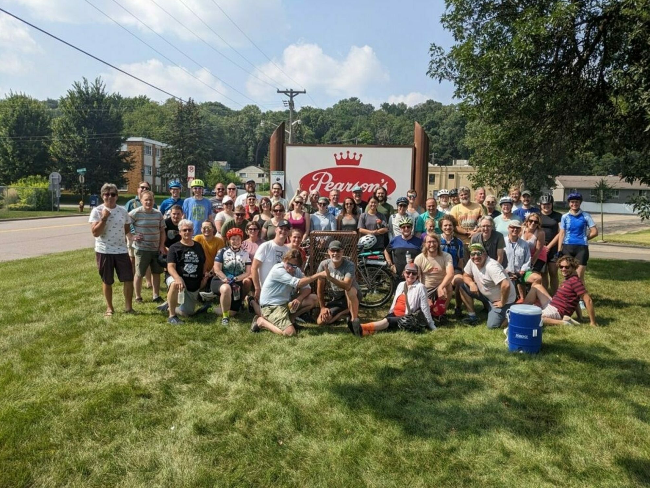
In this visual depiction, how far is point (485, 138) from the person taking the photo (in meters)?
10.9

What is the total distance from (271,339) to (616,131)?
28.3ft

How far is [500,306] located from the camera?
19.4 ft

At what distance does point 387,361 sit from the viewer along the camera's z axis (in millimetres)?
4746

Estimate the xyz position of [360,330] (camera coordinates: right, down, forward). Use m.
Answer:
(0.42, 1.03, 5.56)

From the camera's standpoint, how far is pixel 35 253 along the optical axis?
12.8 m

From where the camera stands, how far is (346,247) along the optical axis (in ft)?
21.8

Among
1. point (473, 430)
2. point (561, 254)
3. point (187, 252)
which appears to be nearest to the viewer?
point (473, 430)

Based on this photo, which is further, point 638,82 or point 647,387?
point 638,82

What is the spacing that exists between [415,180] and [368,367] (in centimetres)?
638

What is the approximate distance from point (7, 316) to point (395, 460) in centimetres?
560

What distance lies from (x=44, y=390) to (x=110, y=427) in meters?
0.97

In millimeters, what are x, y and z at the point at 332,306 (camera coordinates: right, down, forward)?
(96, 830, 6137)

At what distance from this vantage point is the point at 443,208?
813 centimetres

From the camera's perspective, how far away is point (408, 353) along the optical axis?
197 inches

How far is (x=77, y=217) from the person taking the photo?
2740cm

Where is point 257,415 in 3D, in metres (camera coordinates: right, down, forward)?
(-0.53, 1.34, 3.63)

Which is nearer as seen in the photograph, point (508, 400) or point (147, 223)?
point (508, 400)

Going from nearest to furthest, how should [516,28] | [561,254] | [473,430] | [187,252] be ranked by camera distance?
[473,430]
[187,252]
[561,254]
[516,28]

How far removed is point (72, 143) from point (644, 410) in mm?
45789

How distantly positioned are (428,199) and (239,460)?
16.7 feet

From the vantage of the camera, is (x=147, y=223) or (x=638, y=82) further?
(x=638, y=82)

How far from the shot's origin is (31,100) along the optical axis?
46025mm
